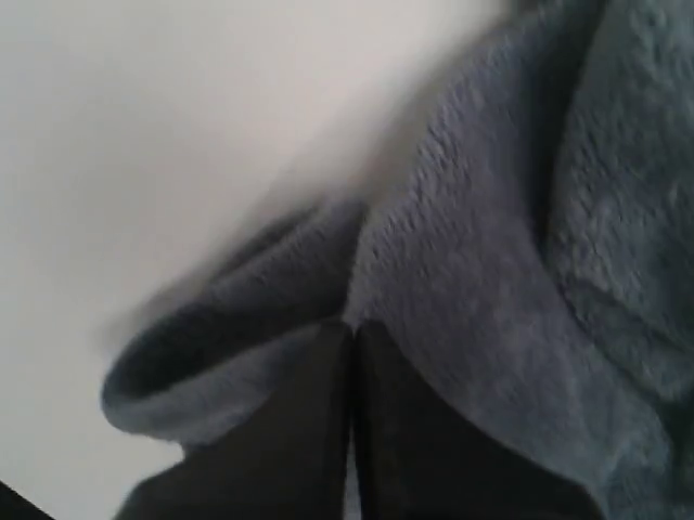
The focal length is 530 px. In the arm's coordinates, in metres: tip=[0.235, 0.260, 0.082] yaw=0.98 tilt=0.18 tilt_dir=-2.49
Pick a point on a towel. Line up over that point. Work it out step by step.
Towel: at (524, 268)
Spot straight below the gripper: (386, 257)
Gap right in the image ≈ 0.044 m
Gap up in the image ≈ 0.013 m (measured in the arm's xy plane; from this camera angle, the point appears below the landing spot)
Image right, in the arm's axes = (cos(yaw), sin(yaw)) = (cos(0.98), sin(0.98)) = (0.557, 0.830)
Image up, in the arm's axes = (-sin(yaw), cos(yaw)) = (-0.830, 0.557)
Move = gap right × image right + gap up × image up = 0.044 × (0.557, 0.830) + 0.013 × (-0.830, 0.557) = (0.014, 0.044) m
Goal = tip + move = (0.235, 0.260) + (0.014, 0.044) = (0.249, 0.304) m
Distance to move = √(0.014² + 0.044²) = 0.046 m
Lined up already (within 0.02 m)? 0.046 ≥ 0.02, so no
